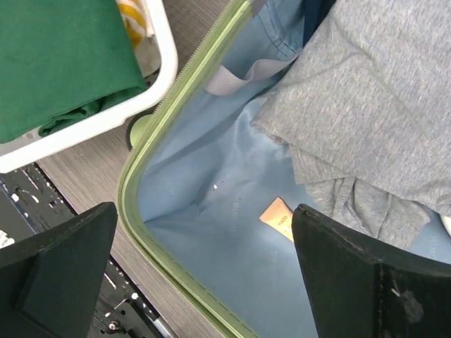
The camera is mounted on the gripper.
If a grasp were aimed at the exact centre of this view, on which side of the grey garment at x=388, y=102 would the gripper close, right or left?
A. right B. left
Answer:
B.
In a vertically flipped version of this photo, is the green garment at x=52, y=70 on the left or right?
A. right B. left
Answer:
B.
